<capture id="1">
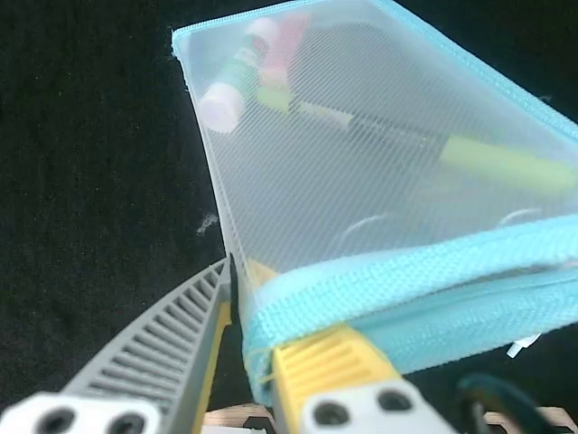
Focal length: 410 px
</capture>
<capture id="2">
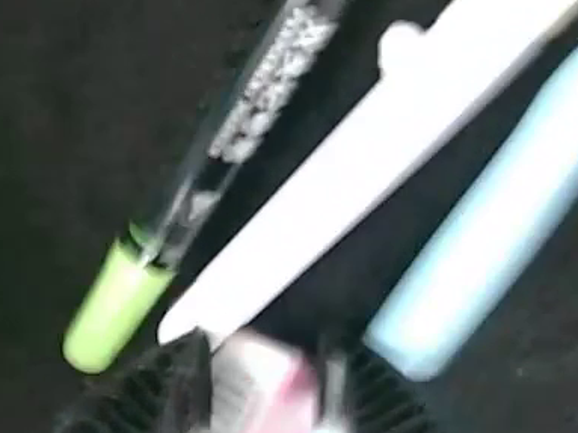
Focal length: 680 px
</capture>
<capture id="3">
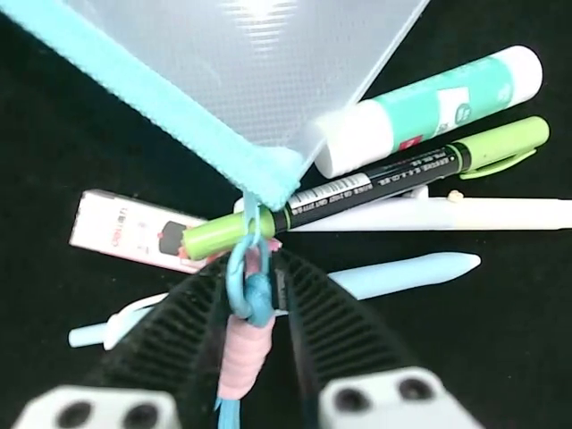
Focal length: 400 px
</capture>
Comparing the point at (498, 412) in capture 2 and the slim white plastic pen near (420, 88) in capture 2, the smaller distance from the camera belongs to the slim white plastic pen near (420, 88) in capture 2.
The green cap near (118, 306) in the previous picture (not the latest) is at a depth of 118 millimetres.
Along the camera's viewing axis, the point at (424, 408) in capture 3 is 73 millimetres out.
